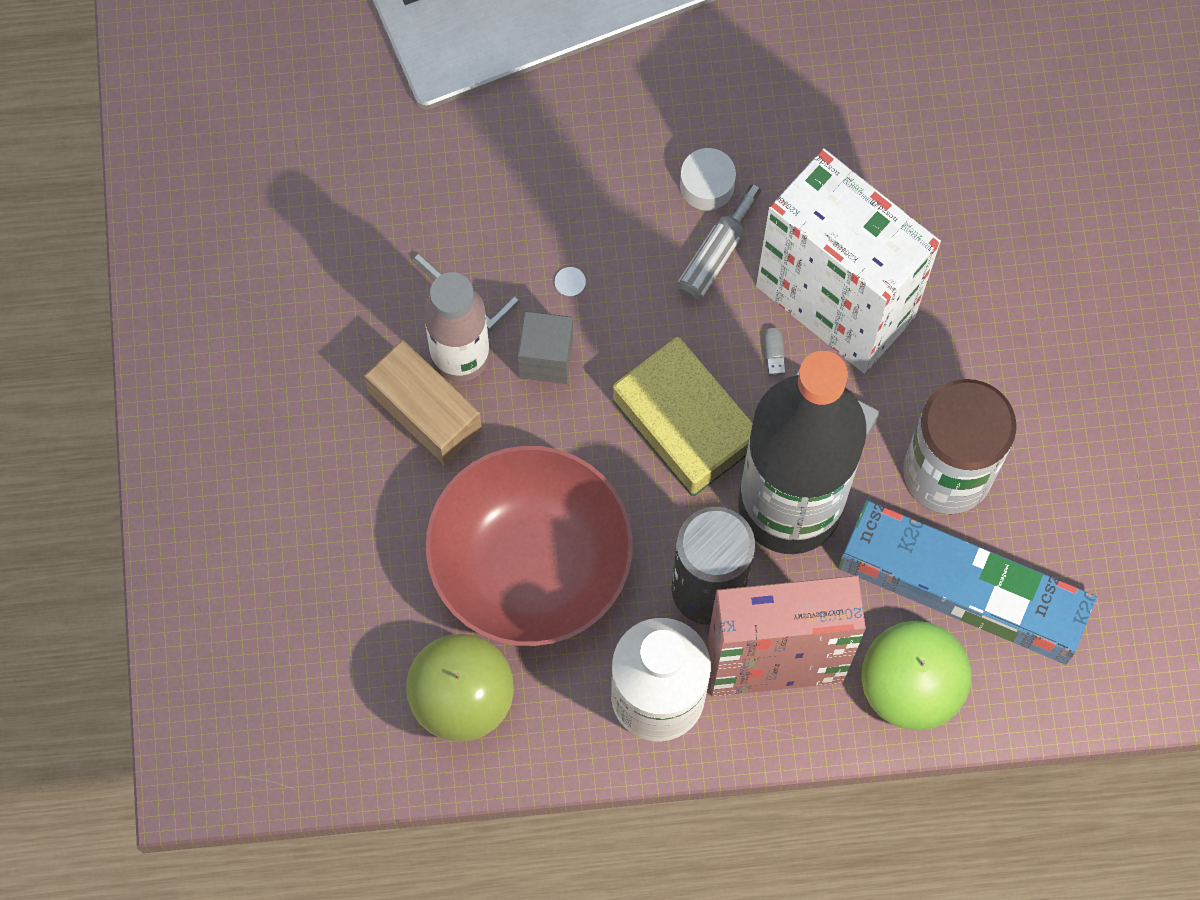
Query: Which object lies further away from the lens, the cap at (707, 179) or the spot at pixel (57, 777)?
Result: spot at pixel (57, 777)
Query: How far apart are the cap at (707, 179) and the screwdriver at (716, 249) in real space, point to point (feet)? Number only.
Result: 0.2
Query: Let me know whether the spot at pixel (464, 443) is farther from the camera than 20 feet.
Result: no
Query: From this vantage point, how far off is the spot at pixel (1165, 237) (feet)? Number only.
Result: 6.8
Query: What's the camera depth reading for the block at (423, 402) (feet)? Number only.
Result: 6.6
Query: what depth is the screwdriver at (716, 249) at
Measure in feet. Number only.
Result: 6.7
